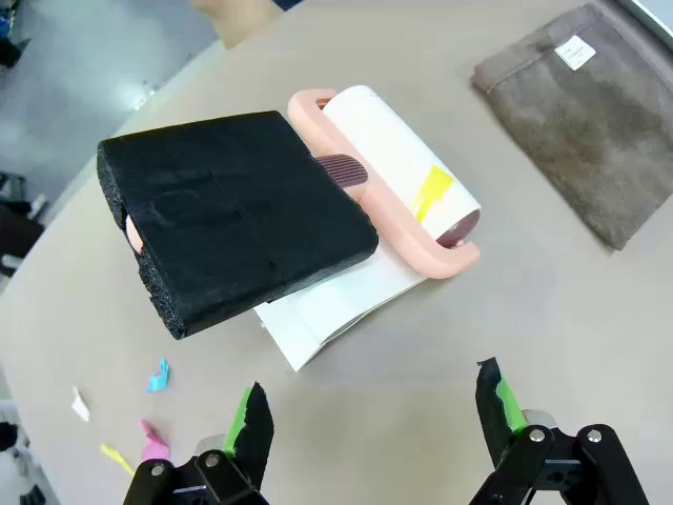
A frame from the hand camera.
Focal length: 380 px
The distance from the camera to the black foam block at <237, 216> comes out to 0.129 m.
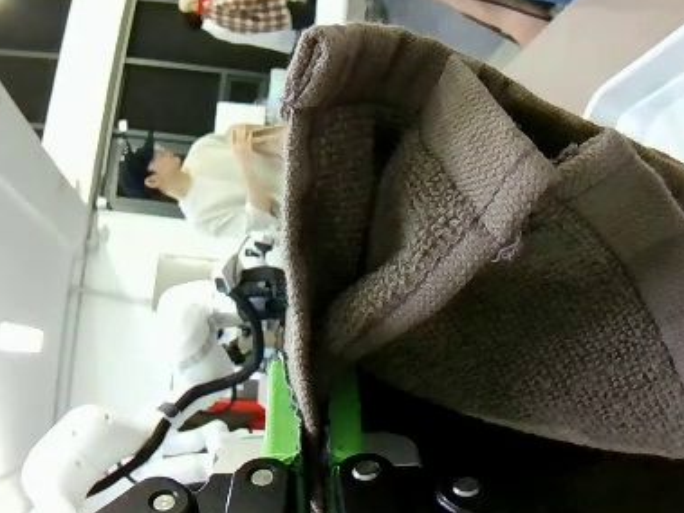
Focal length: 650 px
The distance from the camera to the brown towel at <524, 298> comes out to 0.124 m.
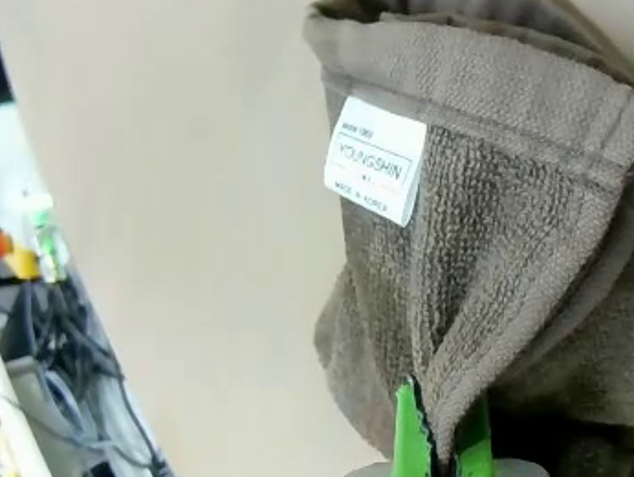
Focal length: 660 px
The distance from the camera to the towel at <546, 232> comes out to 0.108 m.
